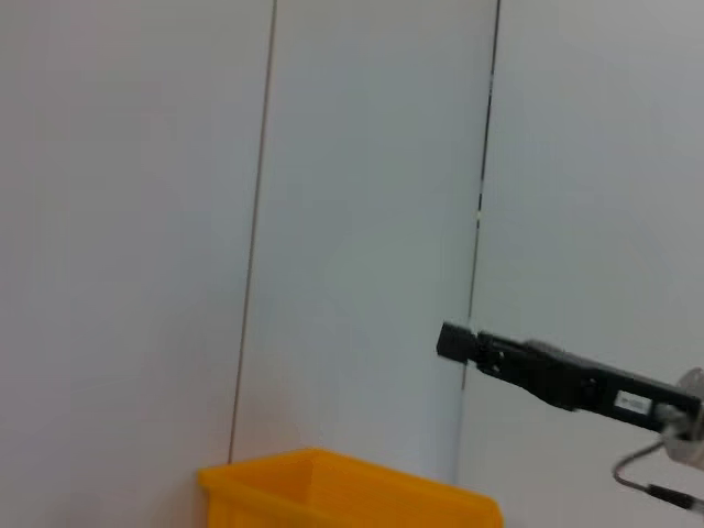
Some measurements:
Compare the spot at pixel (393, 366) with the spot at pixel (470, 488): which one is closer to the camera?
The spot at pixel (393, 366).
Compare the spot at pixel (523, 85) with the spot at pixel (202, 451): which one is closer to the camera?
The spot at pixel (202, 451).
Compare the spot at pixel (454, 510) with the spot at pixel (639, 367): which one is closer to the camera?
The spot at pixel (454, 510).
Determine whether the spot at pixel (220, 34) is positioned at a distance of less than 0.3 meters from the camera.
Nope.
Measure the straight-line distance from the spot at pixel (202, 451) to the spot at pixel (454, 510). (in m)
0.201 meters.
